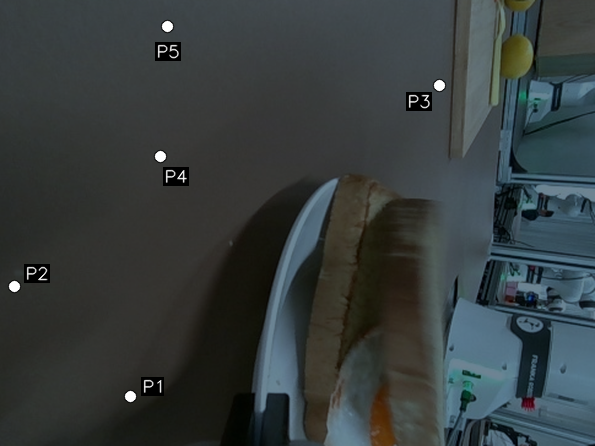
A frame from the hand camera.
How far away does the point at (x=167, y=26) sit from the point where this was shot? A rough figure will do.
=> 14 cm.
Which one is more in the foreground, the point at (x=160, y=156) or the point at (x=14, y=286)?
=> The point at (x=14, y=286).
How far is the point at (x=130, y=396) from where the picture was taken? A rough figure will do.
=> 14 cm.
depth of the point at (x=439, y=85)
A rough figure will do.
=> 51 cm.
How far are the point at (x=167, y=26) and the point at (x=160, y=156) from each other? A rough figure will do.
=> 4 cm.
